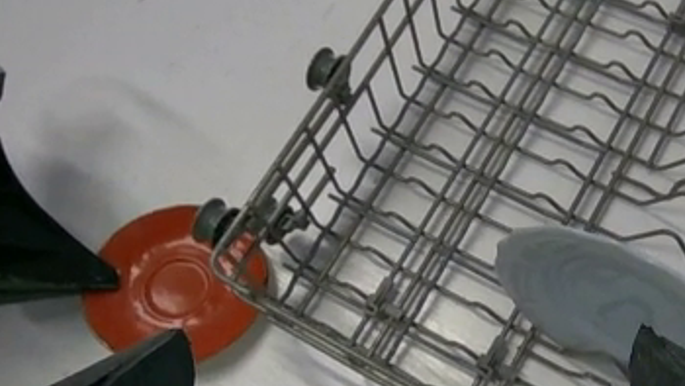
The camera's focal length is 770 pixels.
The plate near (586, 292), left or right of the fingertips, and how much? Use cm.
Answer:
right: 8.5
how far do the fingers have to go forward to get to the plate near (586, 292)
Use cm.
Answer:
16.5
